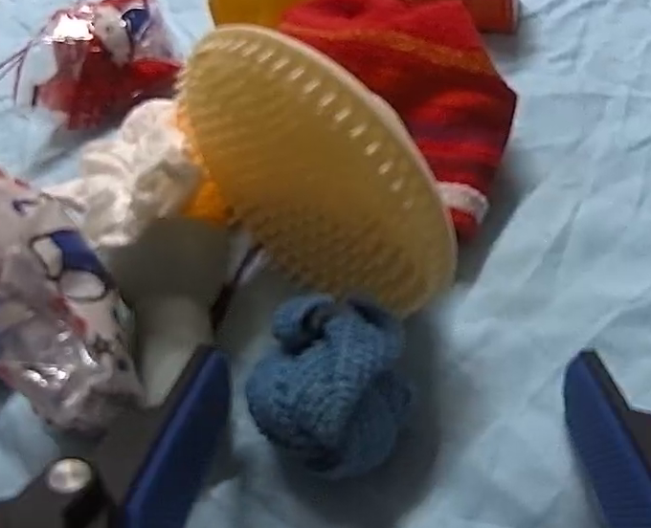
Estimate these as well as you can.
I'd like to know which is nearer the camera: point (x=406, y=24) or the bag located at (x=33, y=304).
the bag located at (x=33, y=304)
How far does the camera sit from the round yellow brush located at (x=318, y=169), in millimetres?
around 115 millimetres
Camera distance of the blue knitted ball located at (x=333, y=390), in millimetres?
around 105 millimetres
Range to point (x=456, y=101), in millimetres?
around 150 millimetres
